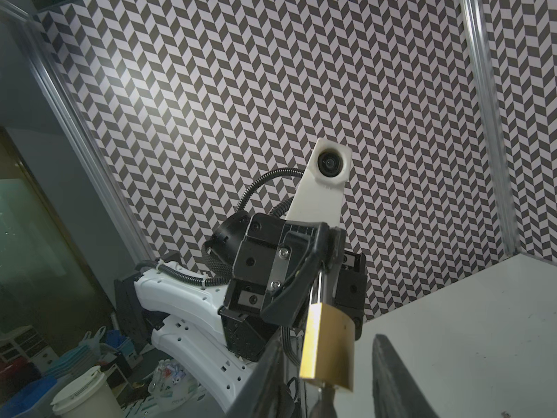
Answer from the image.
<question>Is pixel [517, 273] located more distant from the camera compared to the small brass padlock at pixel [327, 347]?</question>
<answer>yes</answer>
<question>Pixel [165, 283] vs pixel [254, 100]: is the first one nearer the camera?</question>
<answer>yes</answer>
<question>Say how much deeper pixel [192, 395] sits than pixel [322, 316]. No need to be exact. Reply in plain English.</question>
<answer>Measured from the camera, pixel [192, 395] sits behind pixel [322, 316] by 578mm.</answer>
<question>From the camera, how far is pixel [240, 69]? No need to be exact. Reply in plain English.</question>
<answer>Pixel [240, 69] lies at roughly 610mm from the camera.</answer>
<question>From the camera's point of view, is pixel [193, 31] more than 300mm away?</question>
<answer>yes</answer>
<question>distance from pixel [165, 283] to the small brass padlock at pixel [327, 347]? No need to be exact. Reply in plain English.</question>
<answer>Measured point to point, pixel [165, 283] and the small brass padlock at pixel [327, 347] are 352mm apart.</answer>
